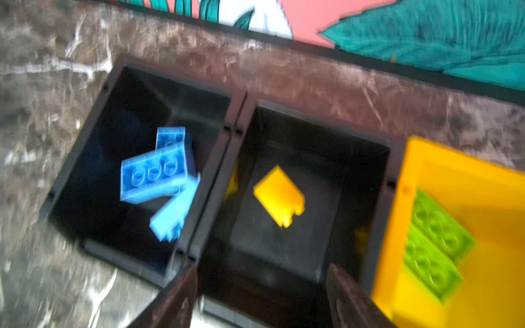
> Along the approach direction, how far is the yellow brick past the fingertips, in centimeters?
Approx. 7.8 centimetres.
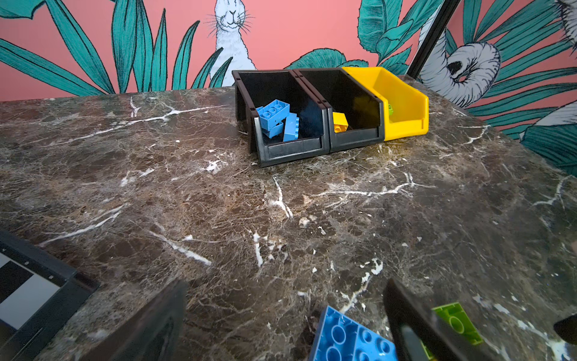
> Along the approach direction, how far is the blue brick near (346, 337) past the fingertips, in centimeters?
Approx. 3.8 centimetres.
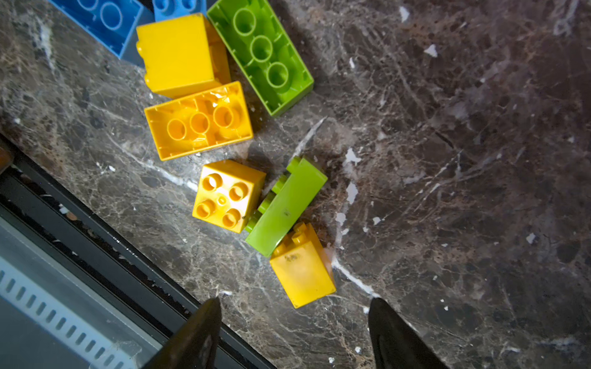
> Along the approach direction, how far is the small yellow brick near (302, 268) past the fingertips, in centimeters?
Approx. 3.9 centimetres.
